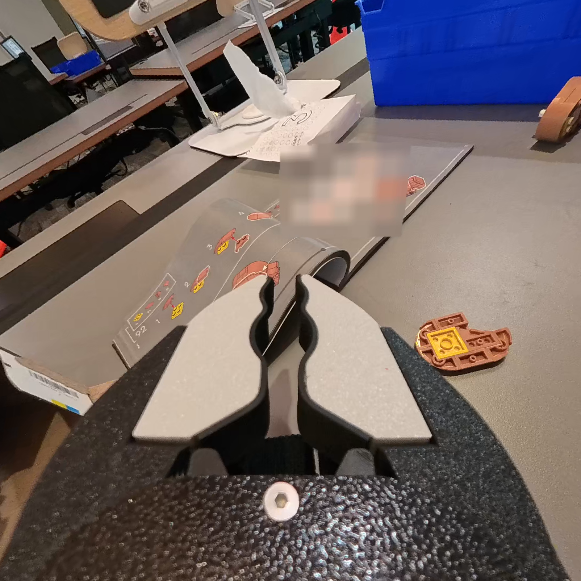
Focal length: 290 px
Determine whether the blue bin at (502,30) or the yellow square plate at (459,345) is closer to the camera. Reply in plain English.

Pretty sure it's the yellow square plate.

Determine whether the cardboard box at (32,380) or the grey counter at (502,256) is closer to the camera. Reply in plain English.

Pretty sure it's the cardboard box.

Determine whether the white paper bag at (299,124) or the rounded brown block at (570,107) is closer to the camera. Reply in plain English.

Pretty sure it's the rounded brown block.

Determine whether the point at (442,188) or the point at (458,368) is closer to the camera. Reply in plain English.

Pretty sure it's the point at (458,368).

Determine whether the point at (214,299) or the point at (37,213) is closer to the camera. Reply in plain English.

Pretty sure it's the point at (214,299).

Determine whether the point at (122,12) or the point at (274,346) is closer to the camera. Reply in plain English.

Pretty sure it's the point at (274,346).

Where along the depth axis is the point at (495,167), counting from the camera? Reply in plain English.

That's 25.4 cm.

